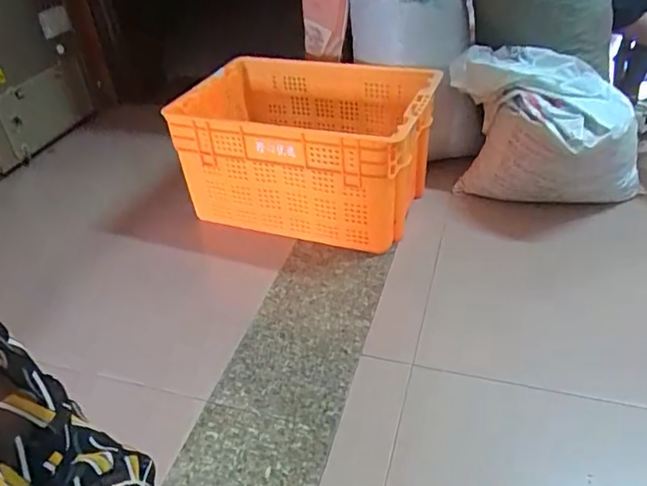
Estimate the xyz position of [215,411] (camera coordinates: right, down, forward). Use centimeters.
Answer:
(-19.9, 31.1, 102.9)

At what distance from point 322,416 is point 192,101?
0.825 metres

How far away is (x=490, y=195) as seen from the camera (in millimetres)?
1583

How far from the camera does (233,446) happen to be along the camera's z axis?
3.203ft

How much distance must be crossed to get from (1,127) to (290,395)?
4.408 ft

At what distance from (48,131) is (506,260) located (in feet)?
5.051

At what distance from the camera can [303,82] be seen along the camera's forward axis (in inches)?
60.81

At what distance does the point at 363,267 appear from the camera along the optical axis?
53.11 inches

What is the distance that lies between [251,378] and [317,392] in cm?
13.3

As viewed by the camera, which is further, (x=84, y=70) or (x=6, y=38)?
(x=84, y=70)

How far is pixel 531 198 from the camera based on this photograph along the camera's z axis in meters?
1.521

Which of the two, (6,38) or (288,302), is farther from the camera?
(6,38)

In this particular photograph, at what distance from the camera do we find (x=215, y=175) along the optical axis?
1384 mm

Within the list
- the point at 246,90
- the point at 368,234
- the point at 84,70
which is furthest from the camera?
the point at 84,70

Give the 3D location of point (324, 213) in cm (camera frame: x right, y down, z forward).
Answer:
(0.2, -7.3, 137.0)

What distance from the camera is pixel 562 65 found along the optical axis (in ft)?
5.096

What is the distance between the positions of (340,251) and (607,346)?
1117 millimetres

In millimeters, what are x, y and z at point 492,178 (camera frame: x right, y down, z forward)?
(471, -179, 1553)

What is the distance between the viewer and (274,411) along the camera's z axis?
1021 millimetres

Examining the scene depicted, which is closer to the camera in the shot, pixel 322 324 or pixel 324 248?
pixel 322 324

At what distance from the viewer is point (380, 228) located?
133.9cm

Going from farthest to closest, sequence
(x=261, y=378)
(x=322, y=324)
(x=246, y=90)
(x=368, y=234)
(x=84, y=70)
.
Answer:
1. (x=84, y=70)
2. (x=246, y=90)
3. (x=368, y=234)
4. (x=322, y=324)
5. (x=261, y=378)

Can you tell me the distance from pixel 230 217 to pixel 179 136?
9.88 inches
